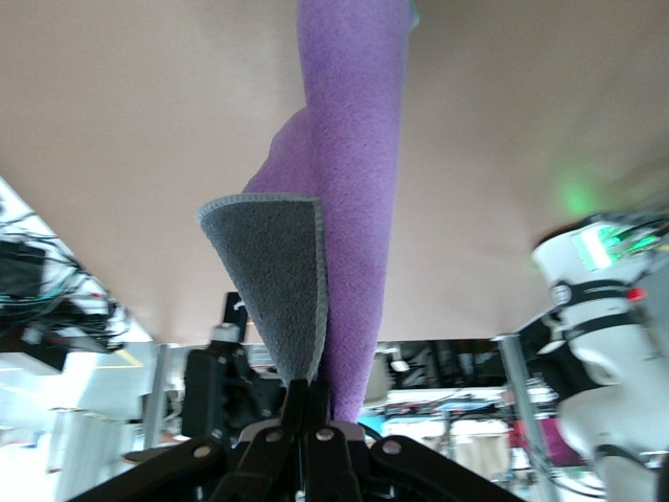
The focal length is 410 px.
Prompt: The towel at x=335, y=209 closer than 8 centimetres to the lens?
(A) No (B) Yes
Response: (A)

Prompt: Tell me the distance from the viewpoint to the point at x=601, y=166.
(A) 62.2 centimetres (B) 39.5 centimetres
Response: (A)

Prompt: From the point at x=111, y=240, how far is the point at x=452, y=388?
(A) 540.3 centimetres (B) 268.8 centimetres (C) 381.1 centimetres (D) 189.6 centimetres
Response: (D)

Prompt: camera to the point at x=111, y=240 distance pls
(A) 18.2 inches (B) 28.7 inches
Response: (B)

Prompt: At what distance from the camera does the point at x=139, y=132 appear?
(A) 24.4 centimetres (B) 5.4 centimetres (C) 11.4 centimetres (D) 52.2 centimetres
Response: (D)

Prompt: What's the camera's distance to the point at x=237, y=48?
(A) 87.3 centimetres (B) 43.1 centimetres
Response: (B)

